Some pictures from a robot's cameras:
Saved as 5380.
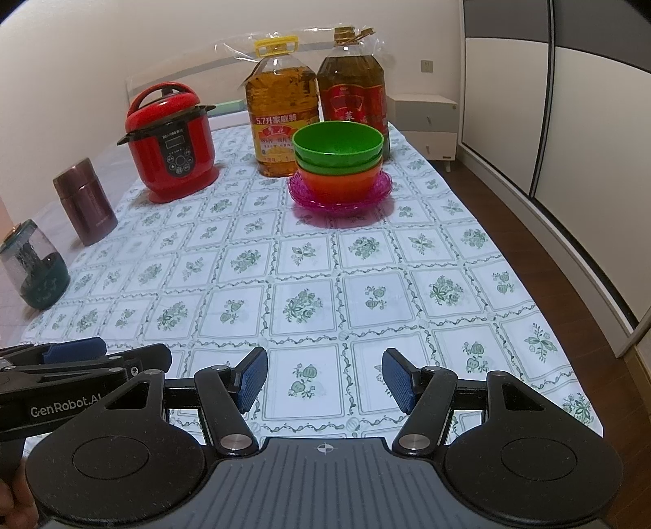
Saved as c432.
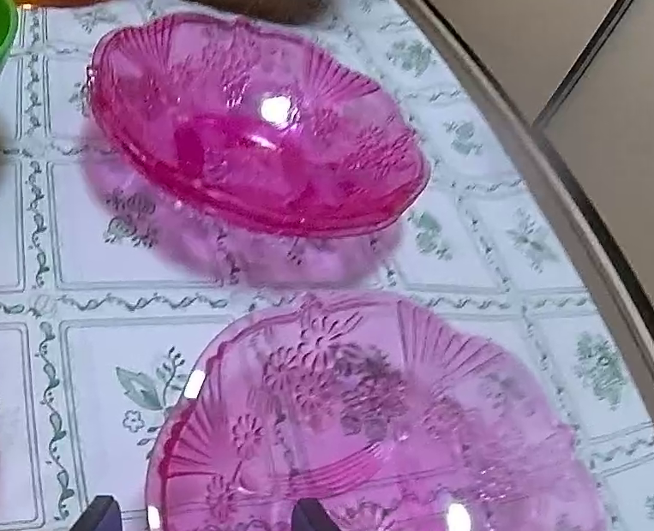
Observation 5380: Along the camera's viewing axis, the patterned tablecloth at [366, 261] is 40.9 cm out.
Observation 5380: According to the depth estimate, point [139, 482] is 3.7 cm from the camera.
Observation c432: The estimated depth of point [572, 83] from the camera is 136.0 cm.
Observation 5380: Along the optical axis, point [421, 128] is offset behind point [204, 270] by 116.8 cm.
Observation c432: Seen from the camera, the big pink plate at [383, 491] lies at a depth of 24.8 cm.
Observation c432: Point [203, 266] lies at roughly 28.8 cm from the camera.
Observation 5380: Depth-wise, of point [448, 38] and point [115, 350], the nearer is point [115, 350].
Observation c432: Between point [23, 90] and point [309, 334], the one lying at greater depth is point [23, 90].
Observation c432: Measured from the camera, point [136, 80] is 32.8 cm away.
